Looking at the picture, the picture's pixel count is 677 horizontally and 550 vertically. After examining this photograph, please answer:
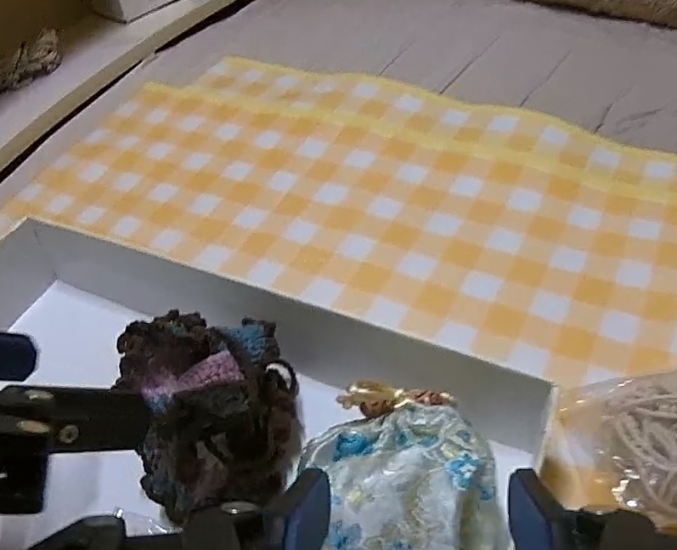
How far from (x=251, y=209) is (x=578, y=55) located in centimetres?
33.7

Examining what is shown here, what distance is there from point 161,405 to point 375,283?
15.8 cm

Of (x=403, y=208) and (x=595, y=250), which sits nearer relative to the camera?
(x=595, y=250)

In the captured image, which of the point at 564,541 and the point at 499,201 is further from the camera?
the point at 499,201

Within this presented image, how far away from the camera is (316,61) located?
554 mm

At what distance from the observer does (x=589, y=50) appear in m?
0.535

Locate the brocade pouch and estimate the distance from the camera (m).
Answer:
[403,501], 0.200 m

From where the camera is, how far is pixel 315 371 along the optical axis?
0.969 feet

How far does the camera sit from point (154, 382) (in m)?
0.229

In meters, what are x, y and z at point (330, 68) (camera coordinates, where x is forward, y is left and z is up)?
(0.541, 0.011, 0.183)

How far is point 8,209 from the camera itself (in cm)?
44.5

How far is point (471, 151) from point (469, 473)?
267mm

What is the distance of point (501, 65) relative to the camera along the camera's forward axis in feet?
1.704

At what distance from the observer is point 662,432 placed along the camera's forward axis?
0.223 meters

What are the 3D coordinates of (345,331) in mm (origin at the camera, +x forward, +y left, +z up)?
(271, -3, -24)

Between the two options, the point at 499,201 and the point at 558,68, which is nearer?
the point at 499,201

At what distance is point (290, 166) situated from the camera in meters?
0.434

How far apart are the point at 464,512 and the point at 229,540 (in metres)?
0.135
